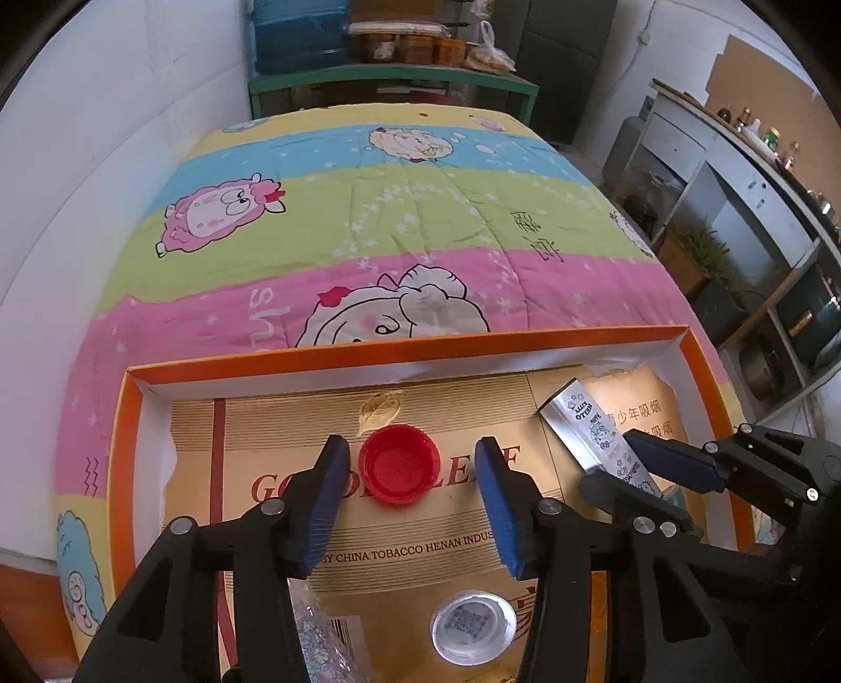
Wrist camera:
> How wide does the hand have to open to take the red bottle cap @ (x=398, y=458)?
1.2 inches.
> what is distance of the white cap @ (x=474, y=624) to the camera
3.6 inches.
> From this vantage point, how far off is the red bottle cap @ (x=398, y=458)?
4.9 inches.
> Measure the white cap @ (x=474, y=624) to the red bottle cap @ (x=398, y=458), straight line.
3.0 inches.
